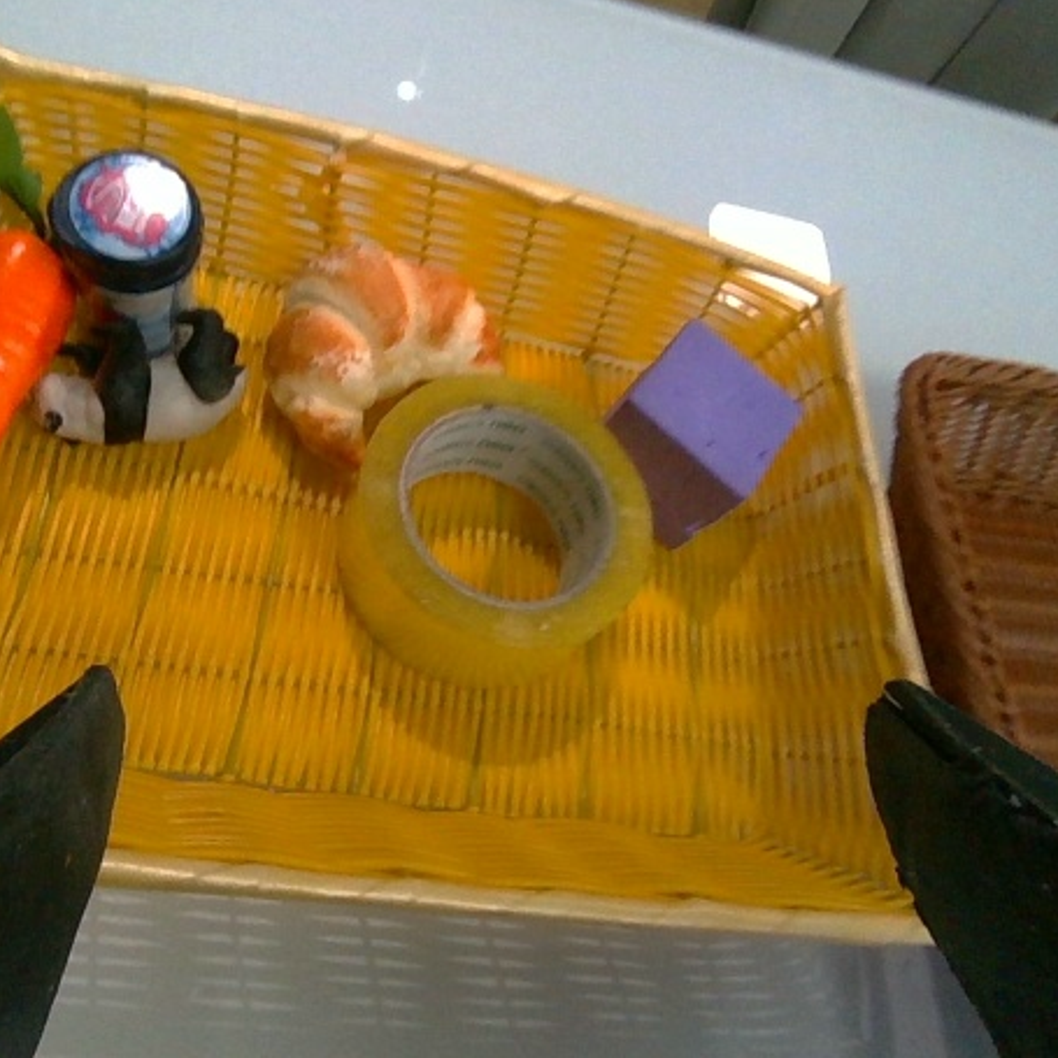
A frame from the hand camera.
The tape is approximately 10.4 centimeters in width.
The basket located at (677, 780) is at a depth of 34.5 centimeters.
